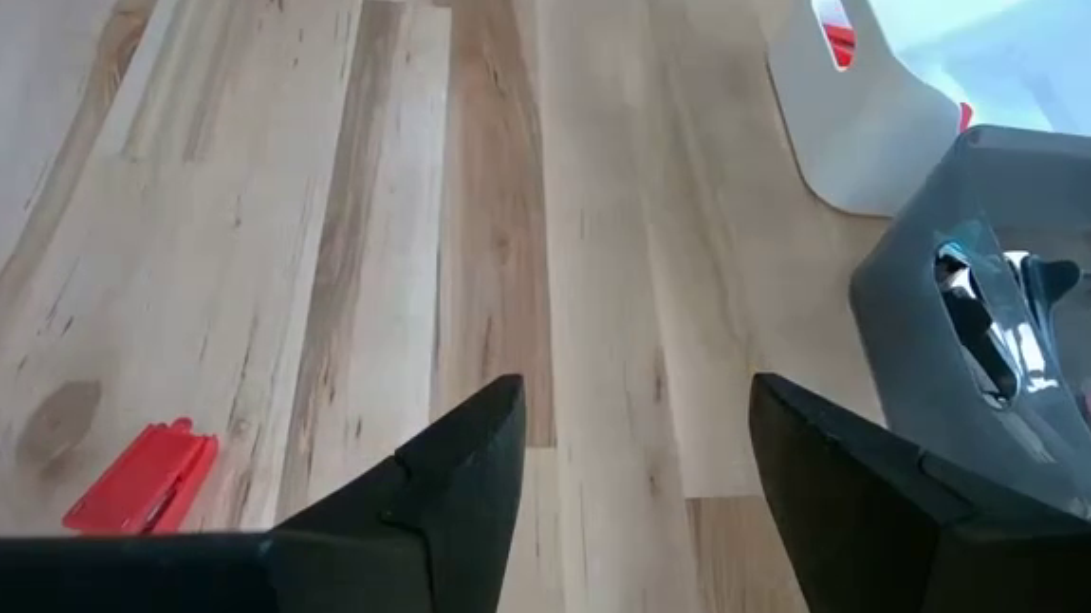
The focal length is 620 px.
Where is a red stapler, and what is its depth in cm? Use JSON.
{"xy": [143, 477], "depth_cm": 16.5}
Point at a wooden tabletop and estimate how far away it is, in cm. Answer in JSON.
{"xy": [351, 200], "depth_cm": 24.5}
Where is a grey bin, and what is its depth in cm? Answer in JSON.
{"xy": [1033, 357], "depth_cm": 17.8}
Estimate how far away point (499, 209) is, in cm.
25.8
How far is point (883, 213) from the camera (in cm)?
29.5
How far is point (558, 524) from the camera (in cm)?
19.9
